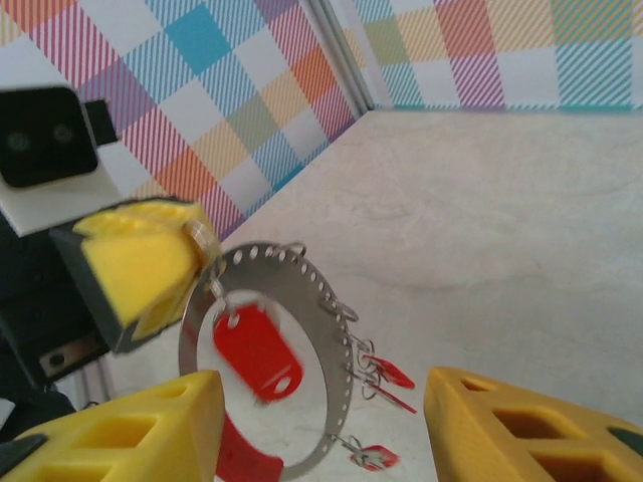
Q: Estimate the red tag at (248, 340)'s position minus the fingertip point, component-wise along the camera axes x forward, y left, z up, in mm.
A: (52, 26, -1)
